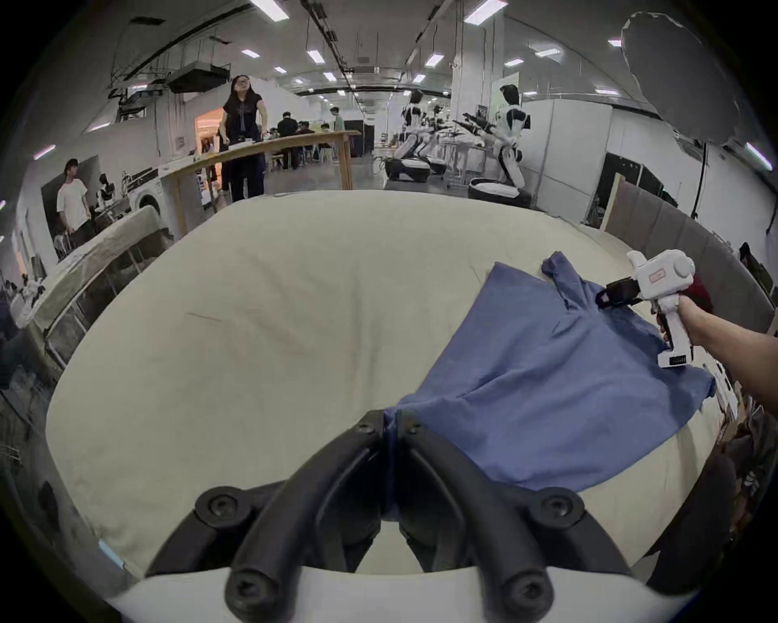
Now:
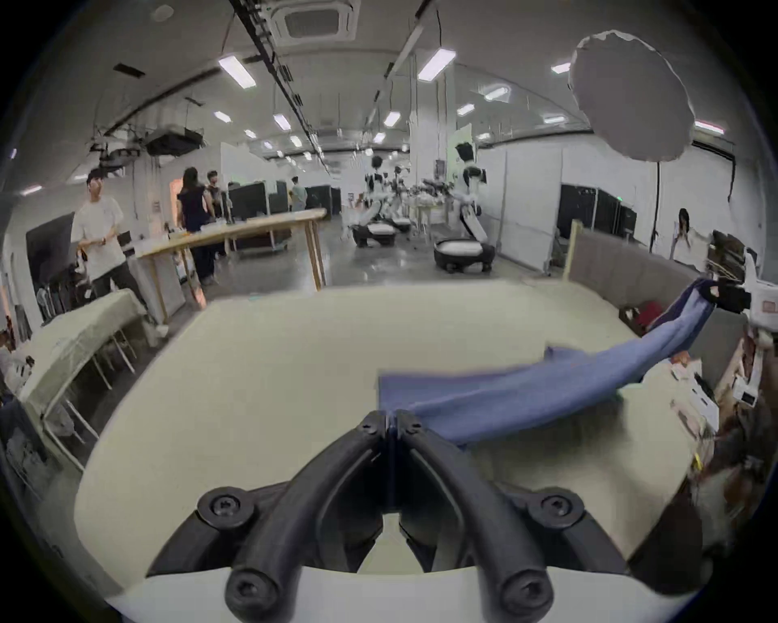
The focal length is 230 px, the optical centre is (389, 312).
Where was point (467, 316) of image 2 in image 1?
[505, 223]
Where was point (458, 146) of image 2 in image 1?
[504, 88]
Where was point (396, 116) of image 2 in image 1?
[439, 57]
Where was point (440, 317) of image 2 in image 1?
[478, 218]
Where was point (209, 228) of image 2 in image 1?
[237, 146]
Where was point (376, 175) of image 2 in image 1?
[414, 108]
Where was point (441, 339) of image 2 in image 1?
[479, 232]
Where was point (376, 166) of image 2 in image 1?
[414, 102]
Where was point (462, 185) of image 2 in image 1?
[504, 127]
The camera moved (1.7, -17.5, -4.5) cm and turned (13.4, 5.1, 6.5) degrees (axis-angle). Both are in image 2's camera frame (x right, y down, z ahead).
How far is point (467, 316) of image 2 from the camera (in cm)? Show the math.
In image 1: (505, 223)
Lens distortion: too large to triangulate
Depth ≈ 77.5 cm
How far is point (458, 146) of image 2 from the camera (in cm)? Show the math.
In image 1: (504, 88)
Lens distortion: too large to triangulate
Depth ≈ 201.2 cm
